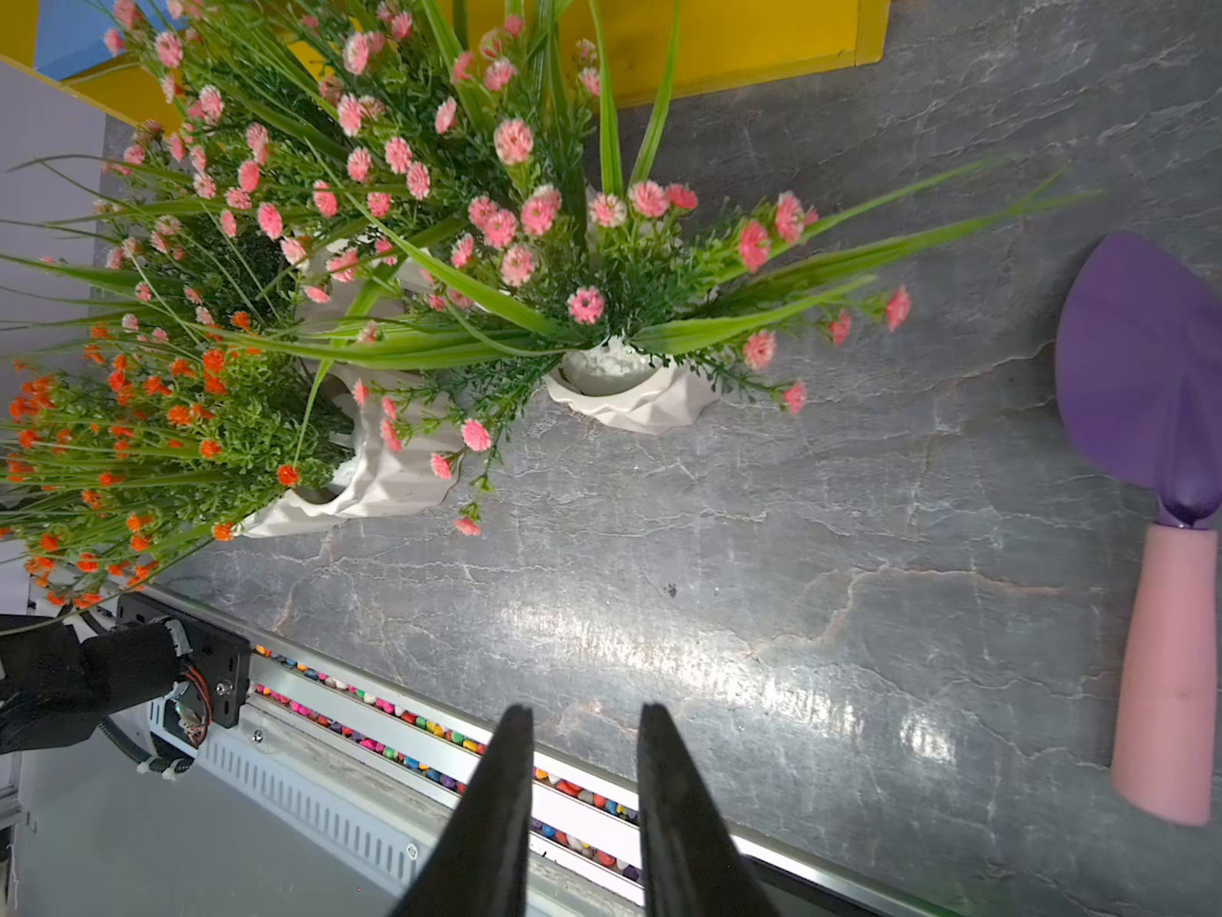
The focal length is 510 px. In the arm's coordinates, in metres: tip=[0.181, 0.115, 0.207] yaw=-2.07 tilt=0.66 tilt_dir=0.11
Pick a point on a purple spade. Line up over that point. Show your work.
Purple spade: at (1168, 406)
Spot straight below the gripper: (734, 570)
Gap right in the picture ≈ 0.159 m
Gap up in the picture ≈ 0.071 m
Picture right, in the arm's axes = (cos(yaw), sin(yaw)) = (cos(-2.07), sin(-2.07)) = (-0.479, -0.878)
Picture up, in the arm's axes = (-sin(yaw), cos(yaw)) = (0.878, -0.479)
Move = gap right · picture right + gap up · picture up = 0.159 · (-0.479, -0.878) + 0.071 · (0.878, -0.479) = (-0.014, -0.174) m
New position = tip + move = (0.181, 0.115) + (-0.014, -0.174) = (0.167, -0.059) m
Length of the move = √((-0.014)² + (-0.174)²) = 0.175 m
Lined up to begin with (within 0.02 m)? 0.175 ≥ 0.02, so no
